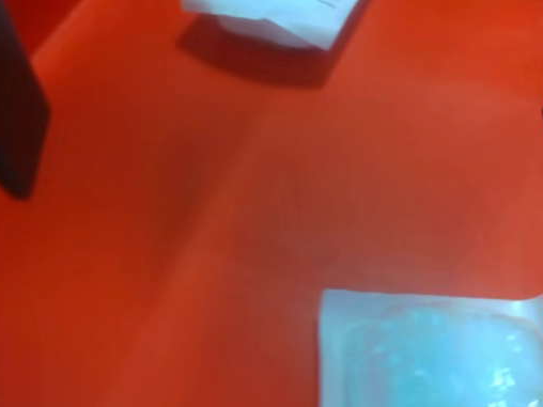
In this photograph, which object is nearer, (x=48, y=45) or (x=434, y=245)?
(x=434, y=245)

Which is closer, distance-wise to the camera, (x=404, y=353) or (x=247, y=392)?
(x=404, y=353)

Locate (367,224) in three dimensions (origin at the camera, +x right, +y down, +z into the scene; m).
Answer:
(0.034, 0.008, 0.230)

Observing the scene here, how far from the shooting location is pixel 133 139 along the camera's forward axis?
10.16 inches

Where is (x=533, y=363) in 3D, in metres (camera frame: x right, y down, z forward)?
(0.069, 0.042, 0.172)

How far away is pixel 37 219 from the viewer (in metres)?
0.24

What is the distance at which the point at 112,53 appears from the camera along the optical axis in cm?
28.7

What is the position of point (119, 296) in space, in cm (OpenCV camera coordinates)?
(-5.1, 3.1, 21.8)

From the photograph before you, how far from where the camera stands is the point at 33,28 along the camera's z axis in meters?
0.28

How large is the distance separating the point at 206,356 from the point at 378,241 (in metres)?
0.07

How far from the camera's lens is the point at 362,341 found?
191 millimetres

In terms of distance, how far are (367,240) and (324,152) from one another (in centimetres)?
4.3

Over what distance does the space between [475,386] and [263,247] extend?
87 millimetres

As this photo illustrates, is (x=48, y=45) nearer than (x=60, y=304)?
No

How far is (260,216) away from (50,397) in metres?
0.09

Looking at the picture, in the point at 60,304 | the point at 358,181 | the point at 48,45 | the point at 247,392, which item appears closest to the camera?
the point at 247,392

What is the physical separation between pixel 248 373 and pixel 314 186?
0.07 metres

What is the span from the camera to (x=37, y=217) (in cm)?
23.8

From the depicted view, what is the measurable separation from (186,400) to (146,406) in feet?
0.04

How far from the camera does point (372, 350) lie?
18.2cm

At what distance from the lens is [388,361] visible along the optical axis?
17.6 centimetres

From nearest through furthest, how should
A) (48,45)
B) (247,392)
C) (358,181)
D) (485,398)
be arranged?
(485,398)
(247,392)
(358,181)
(48,45)

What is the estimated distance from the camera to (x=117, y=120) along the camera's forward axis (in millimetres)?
264
